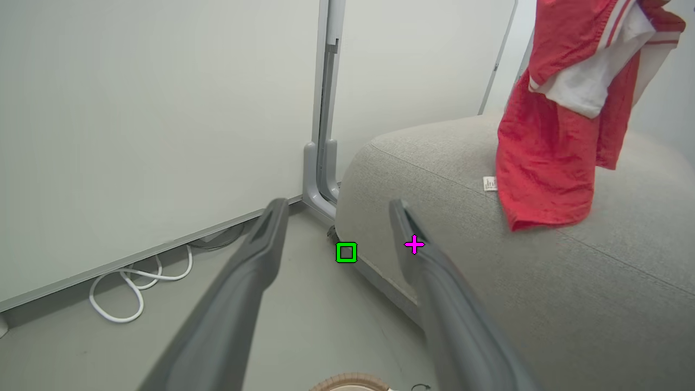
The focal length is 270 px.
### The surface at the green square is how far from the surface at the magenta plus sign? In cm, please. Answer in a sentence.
That's roughly 53.4 cm.

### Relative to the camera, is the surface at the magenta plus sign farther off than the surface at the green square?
no

